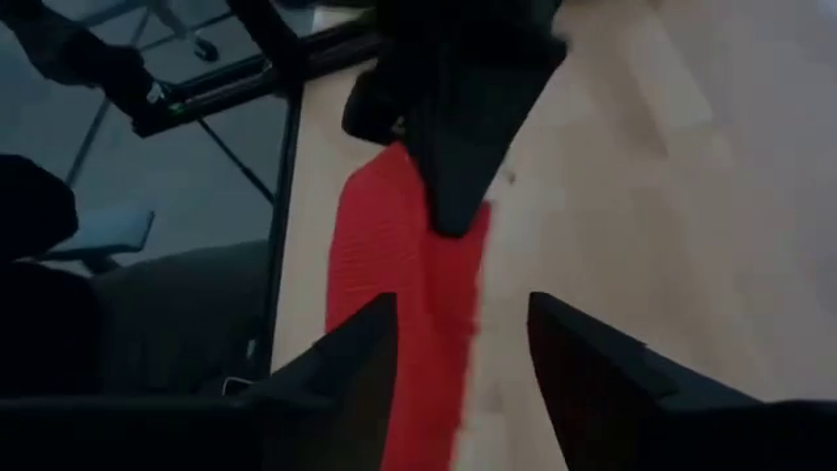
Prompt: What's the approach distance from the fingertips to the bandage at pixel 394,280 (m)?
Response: about 0.030 metres

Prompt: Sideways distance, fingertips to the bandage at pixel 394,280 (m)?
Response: left: 0.020 metres

